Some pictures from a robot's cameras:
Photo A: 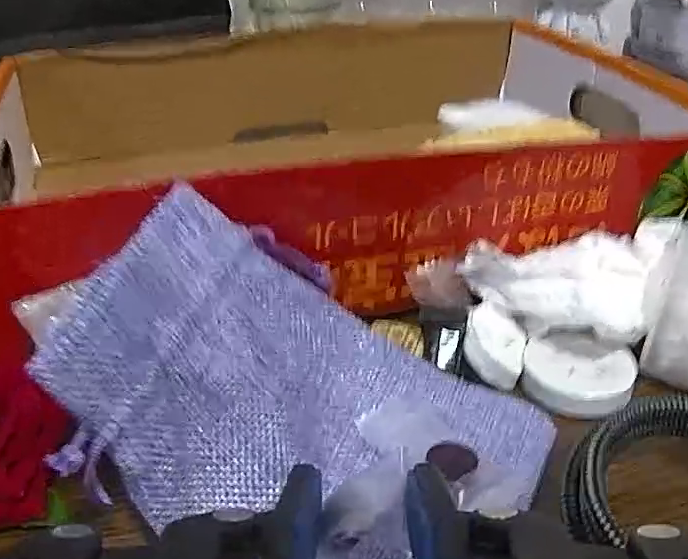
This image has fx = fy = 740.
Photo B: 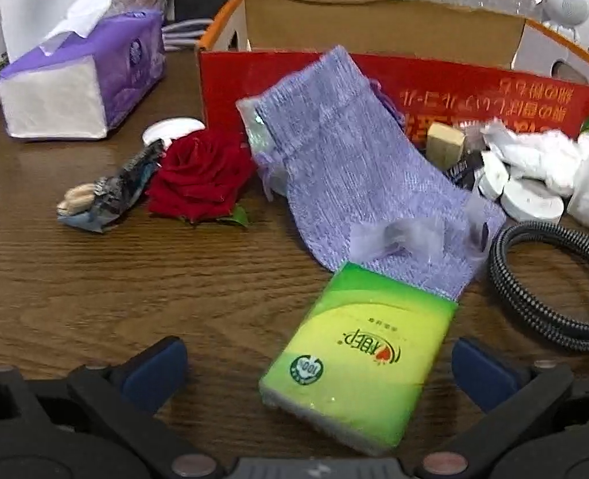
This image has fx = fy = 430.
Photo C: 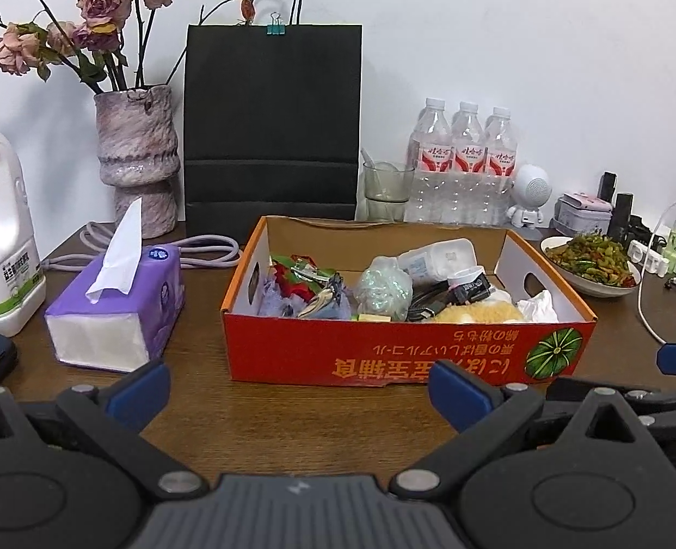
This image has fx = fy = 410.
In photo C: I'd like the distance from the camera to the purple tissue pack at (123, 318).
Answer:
It's roughly 288 millimetres from the lens.
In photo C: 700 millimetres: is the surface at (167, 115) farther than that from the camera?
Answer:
Nope.
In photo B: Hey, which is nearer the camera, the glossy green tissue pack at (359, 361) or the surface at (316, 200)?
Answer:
The glossy green tissue pack at (359, 361), I think.
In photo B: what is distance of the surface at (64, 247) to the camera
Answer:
About 204 millimetres.
